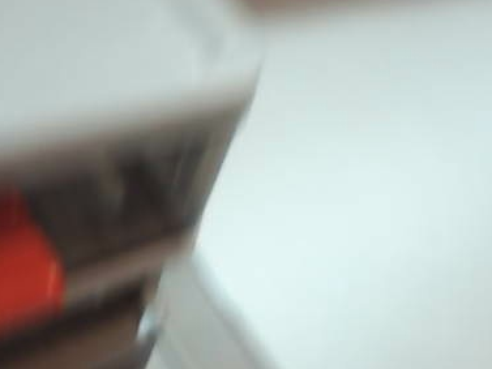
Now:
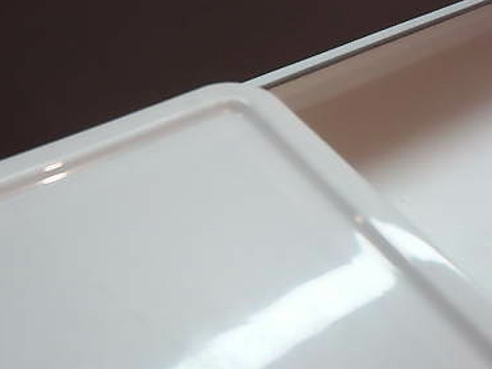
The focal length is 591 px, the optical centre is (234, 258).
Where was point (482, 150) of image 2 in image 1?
[274, 51]
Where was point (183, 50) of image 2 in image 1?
out of view
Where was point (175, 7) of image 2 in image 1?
out of view
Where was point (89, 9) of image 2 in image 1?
out of view
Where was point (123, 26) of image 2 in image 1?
out of view
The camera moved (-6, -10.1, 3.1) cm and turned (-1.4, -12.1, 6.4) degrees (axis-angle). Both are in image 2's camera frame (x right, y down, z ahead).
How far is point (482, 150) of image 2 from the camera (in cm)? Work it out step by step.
In image 1: (274, 51)
Lens distortion: small
Corrected for the turn = (274, 51) rotated by (1.4, 12.1, -6.4) degrees = (378, 17)
Disparity in y = 17 - 150 = -133 px
Pixels from centre = 17 - 258 = -241 px
Depth = (focal length * move down - pixels from centre * move ahead) / disparity = (591 * (-10.1) - (-241) * 3.1) / (-133) = (-5969.1 - (-747.1)) / (-133) = -5222 / (-133) = 39.3 cm
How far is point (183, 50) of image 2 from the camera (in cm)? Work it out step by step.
In image 1: out of view, so can't triangulate
Depth by eye: about 33.9 cm
